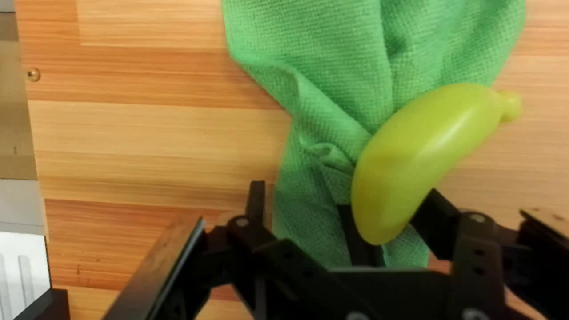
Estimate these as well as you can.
Estimate how far from the lens the yellow banana plush toy seen at (422, 155) is. Report lengths in millimetres.
~131 millimeters
Estimate how far from the lens pixel (474, 34) is. Report lengths in millimetres.
~154 millimeters
Estimate how far from the lens pixel (370, 237) is. Report lengths in millimetres.
~150 millimeters
Estimate how far from the lens pixel (326, 90) is. Report lengths in millimetres.
~158 millimeters
Estimate how far from the lens the green cloth seen at (320, 54) is. Report lengths in millimetres.
~154 millimeters
